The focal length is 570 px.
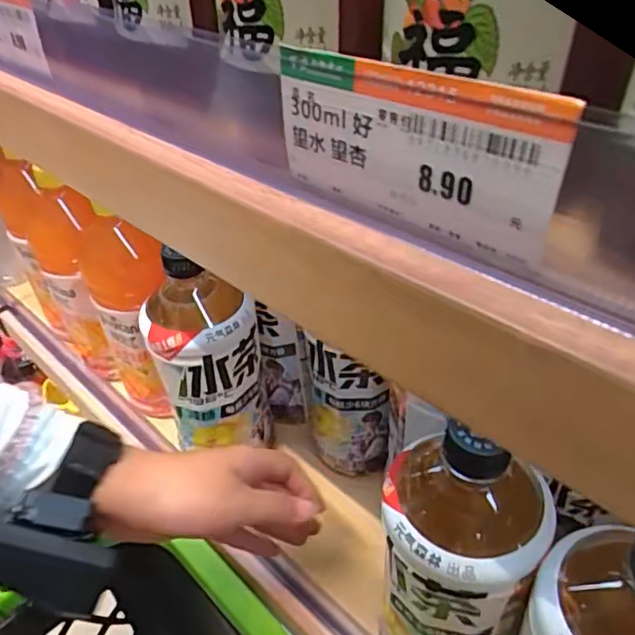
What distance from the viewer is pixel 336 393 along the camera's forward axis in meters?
0.442

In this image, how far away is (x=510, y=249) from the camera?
132 mm

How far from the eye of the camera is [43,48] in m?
0.263

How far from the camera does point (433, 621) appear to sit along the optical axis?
0.302m

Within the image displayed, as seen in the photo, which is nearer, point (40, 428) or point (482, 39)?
point (482, 39)

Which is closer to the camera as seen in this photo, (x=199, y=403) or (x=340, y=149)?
(x=340, y=149)

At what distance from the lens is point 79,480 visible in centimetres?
29.4

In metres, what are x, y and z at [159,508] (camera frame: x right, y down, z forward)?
(-0.086, 0.104, 0.309)

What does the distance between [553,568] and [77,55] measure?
31.3cm

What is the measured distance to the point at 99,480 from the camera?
29.7 centimetres

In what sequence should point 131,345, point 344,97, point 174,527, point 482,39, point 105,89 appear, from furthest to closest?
1. point 131,345
2. point 174,527
3. point 105,89
4. point 344,97
5. point 482,39

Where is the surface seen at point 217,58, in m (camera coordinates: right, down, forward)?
(-0.032, -0.081, 0.179)

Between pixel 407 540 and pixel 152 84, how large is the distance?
0.233 meters

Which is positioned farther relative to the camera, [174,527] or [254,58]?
[174,527]

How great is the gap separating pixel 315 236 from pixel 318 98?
3.7 centimetres

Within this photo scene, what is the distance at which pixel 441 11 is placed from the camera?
4.89 inches

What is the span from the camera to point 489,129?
0.122 m

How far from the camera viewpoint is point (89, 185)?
9.92 inches

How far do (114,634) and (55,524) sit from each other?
1.180ft

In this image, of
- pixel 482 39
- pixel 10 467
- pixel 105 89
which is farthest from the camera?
pixel 10 467

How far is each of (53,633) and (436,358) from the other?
20.85 inches

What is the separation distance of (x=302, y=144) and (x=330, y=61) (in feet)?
0.089

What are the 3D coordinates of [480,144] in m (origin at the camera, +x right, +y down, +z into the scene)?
(0.036, -0.038, 0.125)
